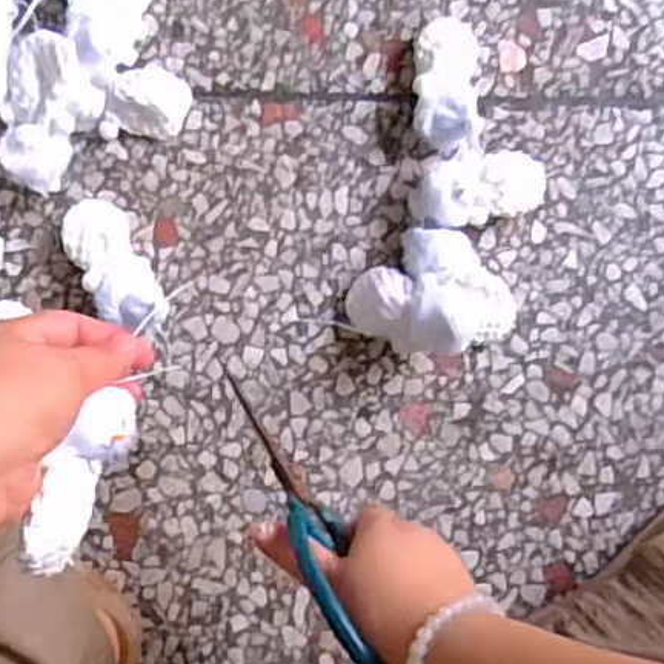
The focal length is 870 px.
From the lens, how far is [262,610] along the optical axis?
561 millimetres

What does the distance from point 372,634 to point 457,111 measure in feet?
1.104

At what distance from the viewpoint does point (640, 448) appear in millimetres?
602

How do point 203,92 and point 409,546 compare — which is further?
point 203,92

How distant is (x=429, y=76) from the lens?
56.8 cm

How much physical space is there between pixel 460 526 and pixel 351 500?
76 millimetres

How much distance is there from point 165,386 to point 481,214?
0.774 ft

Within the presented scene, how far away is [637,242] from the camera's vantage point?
0.610m

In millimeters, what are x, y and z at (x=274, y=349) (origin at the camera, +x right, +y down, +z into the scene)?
(-38, 12, 572)

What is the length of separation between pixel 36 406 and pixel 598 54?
0.470 metres

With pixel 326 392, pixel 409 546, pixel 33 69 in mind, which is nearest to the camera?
pixel 409 546

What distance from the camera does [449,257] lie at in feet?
1.829

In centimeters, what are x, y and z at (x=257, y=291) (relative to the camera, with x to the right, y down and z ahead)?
(-5.0, -2.7, 57.3)

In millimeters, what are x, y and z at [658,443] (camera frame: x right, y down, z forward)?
(224, 77, 603)

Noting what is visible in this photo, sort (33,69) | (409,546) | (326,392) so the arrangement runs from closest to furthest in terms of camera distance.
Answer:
(409,546)
(33,69)
(326,392)

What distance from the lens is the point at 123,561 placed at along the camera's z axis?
0.550 m

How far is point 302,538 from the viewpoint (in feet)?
1.337

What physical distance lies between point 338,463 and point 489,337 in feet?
0.430

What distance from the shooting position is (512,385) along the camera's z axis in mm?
590

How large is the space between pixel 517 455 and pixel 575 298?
0.115 m

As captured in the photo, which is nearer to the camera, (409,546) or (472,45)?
(409,546)

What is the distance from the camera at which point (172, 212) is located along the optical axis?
1.867ft

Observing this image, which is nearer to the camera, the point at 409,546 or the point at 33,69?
the point at 409,546
